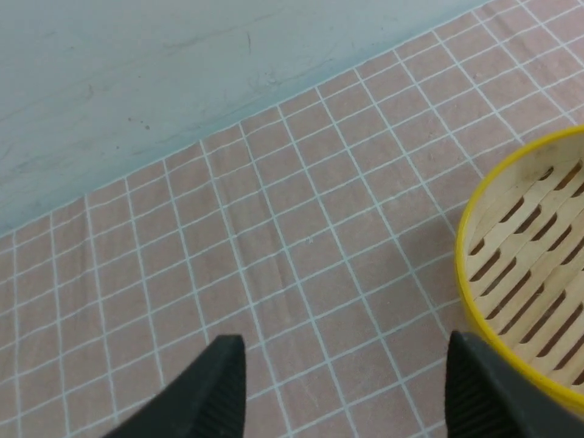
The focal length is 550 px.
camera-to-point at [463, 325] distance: 16.6 inches
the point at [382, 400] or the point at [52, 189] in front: the point at [382, 400]
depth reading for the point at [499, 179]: 17.0 inches
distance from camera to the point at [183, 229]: 22.5 inches
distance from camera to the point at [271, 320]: 19.0 inches
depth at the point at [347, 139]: 22.3 inches
